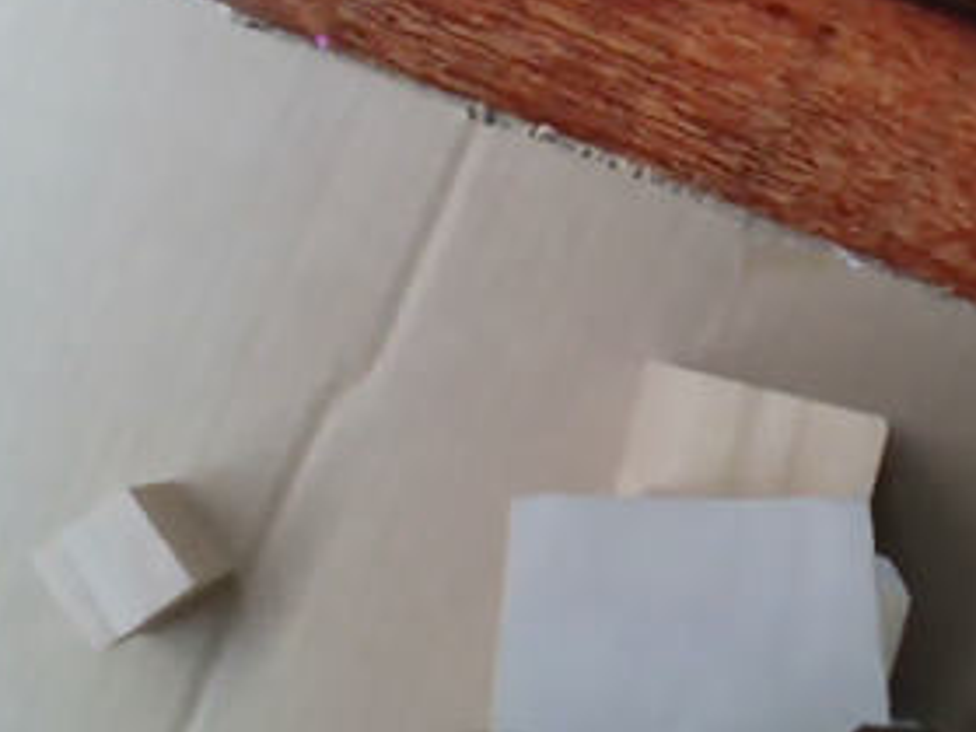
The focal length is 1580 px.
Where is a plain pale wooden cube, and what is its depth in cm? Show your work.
Location: (134, 558)
Opposite edges: (96, 508), (166, 613)
Span in pixels = √((166 - 96)² + (613 - 508)²) = 126 px
Actual span ≈ 3.2 cm
Distance = focal length · actual span / span in pixels = 1580 · 3.2 / 126 = 40.1 cm
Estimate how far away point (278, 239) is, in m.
0.433
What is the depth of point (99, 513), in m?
0.401
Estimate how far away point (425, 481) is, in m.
0.429
